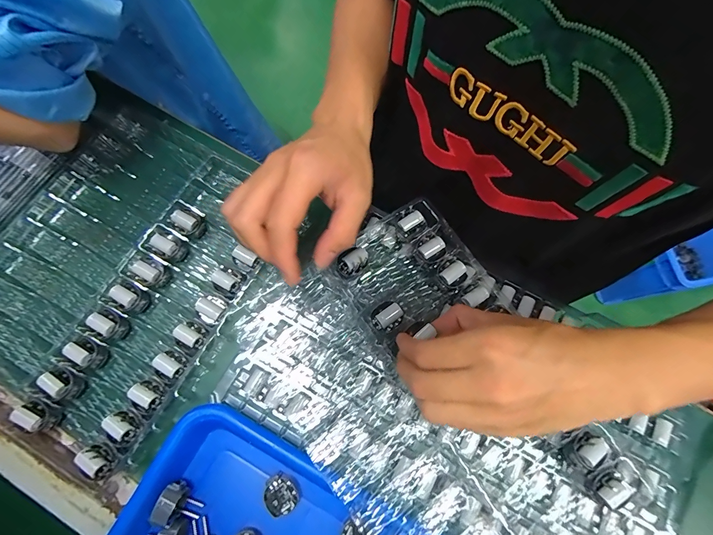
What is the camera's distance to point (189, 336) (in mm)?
288

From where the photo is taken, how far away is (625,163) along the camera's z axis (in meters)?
0.200

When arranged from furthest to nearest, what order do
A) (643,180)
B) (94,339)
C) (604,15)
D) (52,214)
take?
(52,214)
(94,339)
(604,15)
(643,180)

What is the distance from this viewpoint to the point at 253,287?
0.306 m

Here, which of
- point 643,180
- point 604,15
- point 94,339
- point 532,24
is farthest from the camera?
point 94,339

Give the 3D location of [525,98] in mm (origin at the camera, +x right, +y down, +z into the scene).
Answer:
(105, -105, 212)

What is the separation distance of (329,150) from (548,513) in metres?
0.315

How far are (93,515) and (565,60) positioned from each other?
1.488 ft

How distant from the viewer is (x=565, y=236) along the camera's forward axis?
28.5cm

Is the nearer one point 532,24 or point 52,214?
point 532,24

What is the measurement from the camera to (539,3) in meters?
0.175

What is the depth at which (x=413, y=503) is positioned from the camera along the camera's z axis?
253 mm

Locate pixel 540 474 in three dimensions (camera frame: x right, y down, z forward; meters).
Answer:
(0.146, 0.164, 0.270)

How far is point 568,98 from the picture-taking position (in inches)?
7.70

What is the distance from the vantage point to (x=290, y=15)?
1.643 meters

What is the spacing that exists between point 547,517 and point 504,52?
32.8 centimetres

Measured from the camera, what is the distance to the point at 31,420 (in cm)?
26.6

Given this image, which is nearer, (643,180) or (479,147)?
(643,180)

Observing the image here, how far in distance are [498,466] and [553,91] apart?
0.882ft

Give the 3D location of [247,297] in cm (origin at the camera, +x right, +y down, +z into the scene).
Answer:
(-9.7, 2.7, 30.3)

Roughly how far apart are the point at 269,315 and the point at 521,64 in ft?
0.849

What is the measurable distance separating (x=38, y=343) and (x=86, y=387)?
59 mm

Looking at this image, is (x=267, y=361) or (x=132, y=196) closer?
(x=267, y=361)
